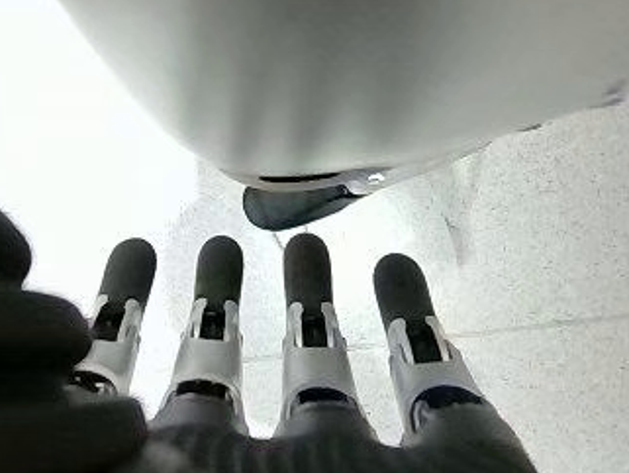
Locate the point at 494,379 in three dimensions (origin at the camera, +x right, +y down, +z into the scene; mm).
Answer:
(168, 131, 651)

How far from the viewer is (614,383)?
66.0 cm

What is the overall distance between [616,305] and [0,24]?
0.67 meters

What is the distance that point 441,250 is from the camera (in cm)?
64.4

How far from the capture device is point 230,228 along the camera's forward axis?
2.057 feet

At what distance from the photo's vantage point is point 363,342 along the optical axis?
642 millimetres

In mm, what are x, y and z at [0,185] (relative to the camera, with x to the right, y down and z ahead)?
(-320, -50, 601)

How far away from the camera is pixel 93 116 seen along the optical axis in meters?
0.60

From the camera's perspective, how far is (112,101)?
0.60 meters

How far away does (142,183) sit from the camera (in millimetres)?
613

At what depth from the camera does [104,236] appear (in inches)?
24.17

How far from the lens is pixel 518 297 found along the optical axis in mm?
651

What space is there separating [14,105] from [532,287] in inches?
21.64

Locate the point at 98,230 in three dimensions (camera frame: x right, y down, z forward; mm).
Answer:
(-219, -5, 613)

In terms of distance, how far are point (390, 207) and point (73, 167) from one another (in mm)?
327
